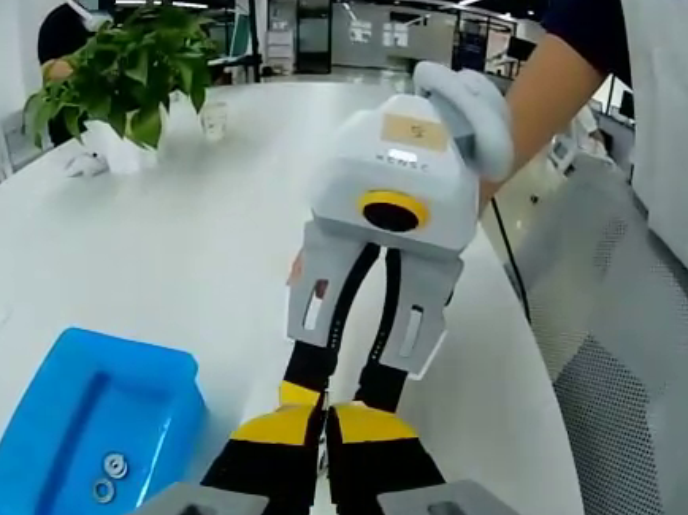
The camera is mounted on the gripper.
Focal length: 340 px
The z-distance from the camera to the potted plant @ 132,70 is thirty-seven centimetres.
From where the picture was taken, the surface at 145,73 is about thirty-seven centimetres away.
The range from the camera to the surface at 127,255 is thirty-five centimetres.
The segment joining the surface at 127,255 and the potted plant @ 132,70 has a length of twenty-nine centimetres.
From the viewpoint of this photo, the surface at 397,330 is sixteen centimetres away.
